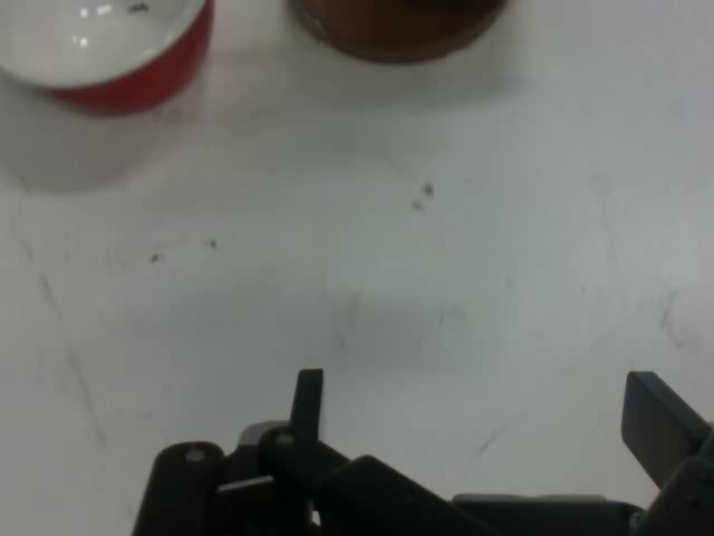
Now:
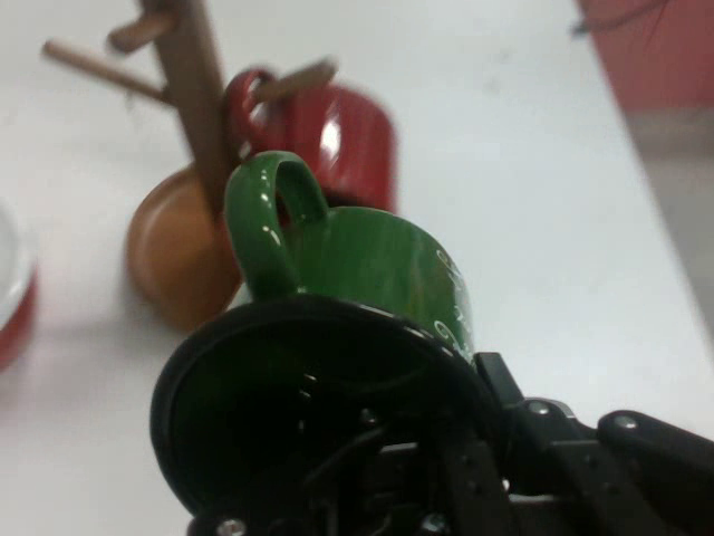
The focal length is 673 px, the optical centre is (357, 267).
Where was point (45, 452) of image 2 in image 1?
[229, 156]
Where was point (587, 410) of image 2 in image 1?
out of view
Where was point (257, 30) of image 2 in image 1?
out of view
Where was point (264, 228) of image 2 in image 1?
out of view
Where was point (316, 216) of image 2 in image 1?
out of view
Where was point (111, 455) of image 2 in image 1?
[288, 158]
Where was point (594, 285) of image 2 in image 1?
out of view
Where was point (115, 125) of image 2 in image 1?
out of view
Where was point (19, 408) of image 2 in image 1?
[202, 120]
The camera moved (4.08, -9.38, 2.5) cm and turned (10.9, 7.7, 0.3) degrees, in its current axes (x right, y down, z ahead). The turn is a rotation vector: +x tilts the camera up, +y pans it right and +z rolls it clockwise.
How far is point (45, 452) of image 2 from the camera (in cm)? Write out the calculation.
Same point in image 1: (229, 156)
Lens distortion: small
Corrected for the turn = (229, 156) rotated by (-10.9, -7.7, -0.3) degrees = (134, 285)
Shift in y = 285 - 452 = -167 px
Pixels from centre = 285 - 267 = 18 px
Depth = (focal length · move down - pixels from centre · move ahead) / shift = (673 · (-9.38) - 18 · 2.5) / (-167) = (-6312.74 - 45) / (-167) = -6357.74 / (-167) = 38.1 cm
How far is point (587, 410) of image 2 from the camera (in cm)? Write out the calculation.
Same point in image 1: out of view, so can't triangulate
Depth by eye ≈ 39.5 cm
